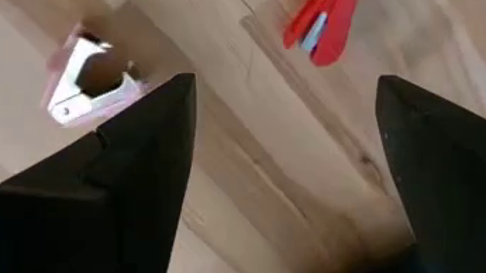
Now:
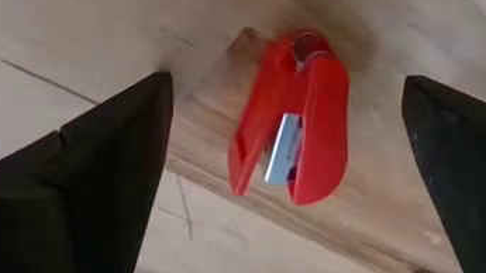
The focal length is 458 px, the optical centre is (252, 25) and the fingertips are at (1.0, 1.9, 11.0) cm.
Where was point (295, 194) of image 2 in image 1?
[313, 59]
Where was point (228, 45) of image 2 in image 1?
out of view
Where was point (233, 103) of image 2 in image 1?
[294, 9]
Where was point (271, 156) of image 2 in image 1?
[306, 37]
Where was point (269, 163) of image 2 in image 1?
[304, 39]
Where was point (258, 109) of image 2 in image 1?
[308, 10]
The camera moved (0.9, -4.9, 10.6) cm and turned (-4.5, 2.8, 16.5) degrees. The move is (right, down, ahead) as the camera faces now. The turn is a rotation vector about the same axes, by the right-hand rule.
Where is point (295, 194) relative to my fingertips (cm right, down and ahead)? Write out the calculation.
Same point in image 1: (313, 59)
Lens distortion: small
Corrected for the turn = (313, 59) rotated by (4.5, -2.8, -16.5) degrees = (293, 8)
Parallax in y = 8 − 194 = -186 px
Pixels from centre = 8 − 25 = -17 px
Depth = (focal length × move down − pixels from centre × move ahead) / parallax = (458 × (-4.9) − (-17) × 10.6) / (-186) = (-2244.2 − (-180.2)) / (-186) = -2064 / (-186) = 11.1 cm
Right of the camera = (x − centre x) × depth / focal length = (295 − 252) × 11.1 / 458 = 1.0 cm
Down from the camera = (y − centre y) × depth / focal length = (194 − 25) × 11.1 / 458 = 4.1 cm
From the fingertips = (right, down, depth) − fingertips = (1.0, 4.1, 11.1) − (1.0, 1.9, 11.0) = (0.0, 2.2, 0.1) cm
Would the fingertips close on that exact spot? no
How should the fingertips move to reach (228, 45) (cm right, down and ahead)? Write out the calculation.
Same point in image 1: out of view, so can't triangulate
Depth ≈ 10.9 cm
Right of the camera = (x − centre x) × depth / focal length = (228 − 252) × 10.9 / 458 = -0.6 cm
Down from the camera = (y − centre y) × depth / focal length = (45 − 25) × 10.9 / 458 = 0.5 cm
From the fingertips = (right, down, depth) − fingertips = (-0.6, 0.5, 10.9) − (1.0, 1.9, 11.0) = (-1.6, -1.4, -0.1) cm
Would the fingertips close on that exact spot? maybe
